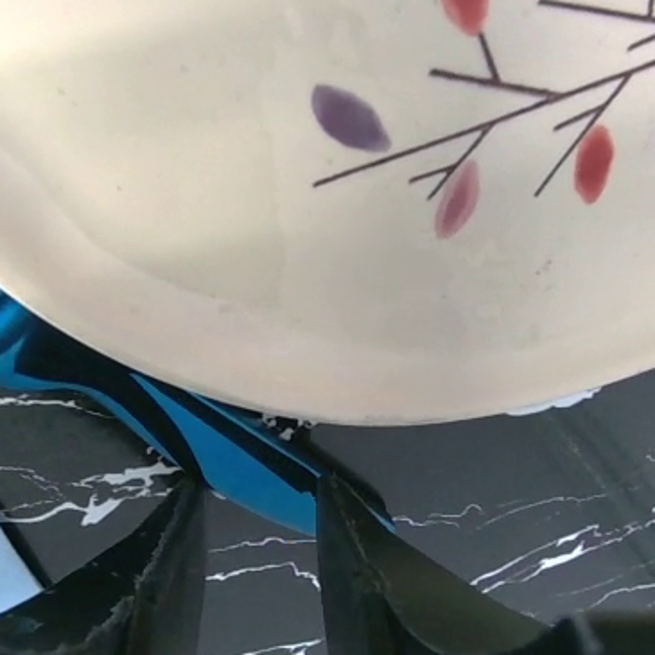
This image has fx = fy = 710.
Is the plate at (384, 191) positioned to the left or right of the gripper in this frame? Right.
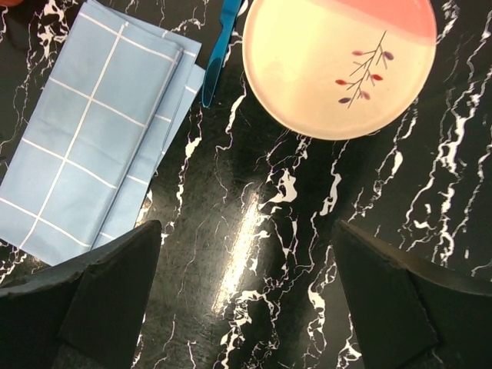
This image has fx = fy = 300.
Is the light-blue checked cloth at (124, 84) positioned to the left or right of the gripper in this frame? Left.
